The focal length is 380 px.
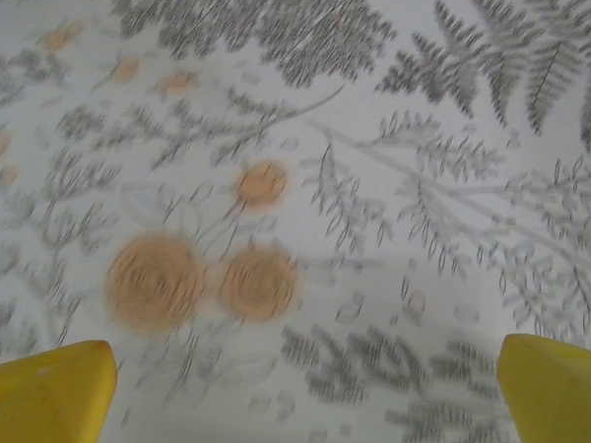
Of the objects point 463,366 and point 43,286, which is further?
point 43,286

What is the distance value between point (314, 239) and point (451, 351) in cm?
6.0

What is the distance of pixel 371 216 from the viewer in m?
0.144

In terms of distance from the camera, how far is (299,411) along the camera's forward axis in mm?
127

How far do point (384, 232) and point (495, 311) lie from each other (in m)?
0.046

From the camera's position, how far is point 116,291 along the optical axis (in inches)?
5.86

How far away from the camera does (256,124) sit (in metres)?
0.164

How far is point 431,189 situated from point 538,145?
4.4cm

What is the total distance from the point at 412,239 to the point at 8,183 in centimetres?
17.6

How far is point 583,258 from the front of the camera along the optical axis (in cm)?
13.0

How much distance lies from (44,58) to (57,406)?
0.185m

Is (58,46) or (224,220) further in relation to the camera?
(58,46)

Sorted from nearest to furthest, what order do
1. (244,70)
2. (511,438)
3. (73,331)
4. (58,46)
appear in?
1. (511,438)
2. (73,331)
3. (244,70)
4. (58,46)

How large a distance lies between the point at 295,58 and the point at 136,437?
162 millimetres

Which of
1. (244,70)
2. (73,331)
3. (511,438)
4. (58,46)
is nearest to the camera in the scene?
(511,438)

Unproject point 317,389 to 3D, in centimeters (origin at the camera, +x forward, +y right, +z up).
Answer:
(12.9, 0.7, -5.6)

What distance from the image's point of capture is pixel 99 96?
18.0cm

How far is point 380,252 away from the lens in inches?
5.50

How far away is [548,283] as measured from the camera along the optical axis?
12.9 cm

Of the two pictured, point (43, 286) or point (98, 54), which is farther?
point (98, 54)

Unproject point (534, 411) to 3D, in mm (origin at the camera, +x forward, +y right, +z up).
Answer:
(80, 51, -40)

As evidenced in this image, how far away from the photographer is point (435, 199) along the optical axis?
143 millimetres

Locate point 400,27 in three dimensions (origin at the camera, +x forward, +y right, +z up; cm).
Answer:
(16.9, 4.7, 8.7)
